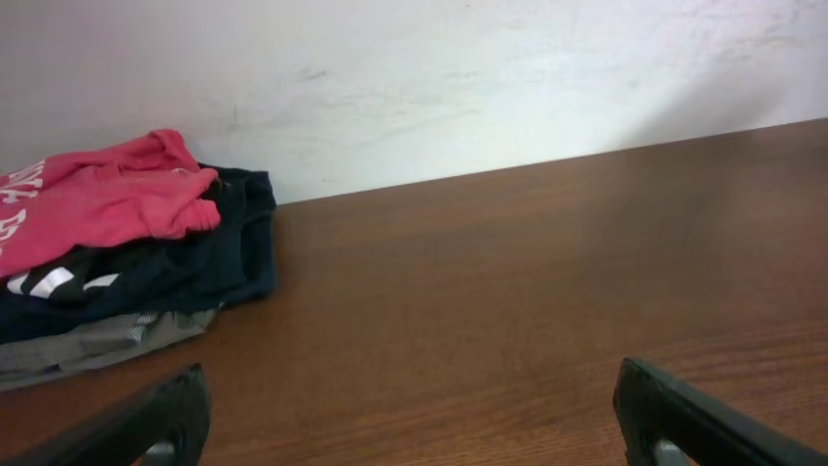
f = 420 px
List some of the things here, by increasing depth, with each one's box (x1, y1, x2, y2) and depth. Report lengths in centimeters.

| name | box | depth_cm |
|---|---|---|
| dark navy shirt | [0, 167, 276, 343] | 38.5 |
| red shirt | [0, 129, 220, 278] | 41.7 |

